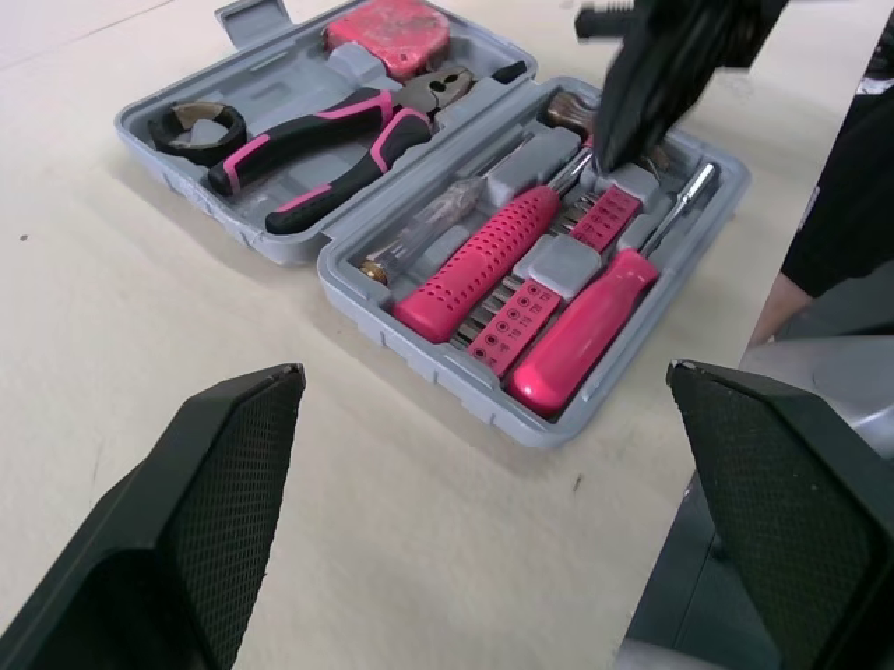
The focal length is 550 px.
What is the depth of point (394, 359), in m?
0.213
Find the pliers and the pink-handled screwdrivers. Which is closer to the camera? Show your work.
Pliers: at (314, 141), depth: about 25.8 cm
Pink-handled screwdrivers: at (484, 261), depth: about 22.5 cm
Depths: 22.5 < 25.8
Closer to the camera: pink-handled screwdrivers
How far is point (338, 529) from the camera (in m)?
0.176
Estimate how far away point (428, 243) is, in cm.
23.5
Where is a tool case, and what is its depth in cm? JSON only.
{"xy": [418, 346], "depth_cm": 19.4}
